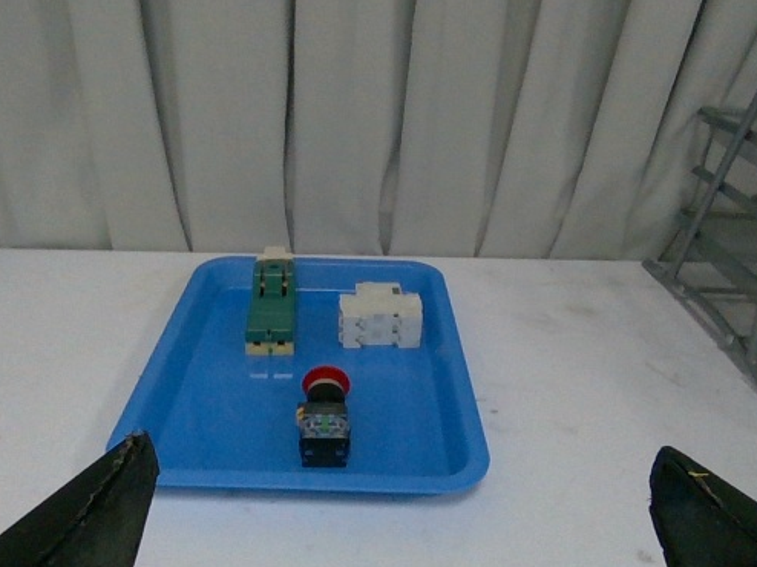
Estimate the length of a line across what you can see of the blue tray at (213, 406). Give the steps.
Physical size ≈ 26.8 cm
Edge pixels: (144, 369), (468, 379)
Size in the image = sqrt((468 - 144)^2 + (379 - 369)^2) = 324 px
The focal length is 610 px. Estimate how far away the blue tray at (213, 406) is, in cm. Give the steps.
Depth = focal length * physical size / size in the image = 610 * 26.8 / 324 = 50.5 cm
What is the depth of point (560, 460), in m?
0.467
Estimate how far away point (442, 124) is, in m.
0.642
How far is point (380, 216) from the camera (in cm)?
71.6
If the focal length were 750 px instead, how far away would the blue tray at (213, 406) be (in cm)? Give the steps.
Depth = focal length * physical size / size in the image = 750 * 26.8 / 324 = 62.0 cm
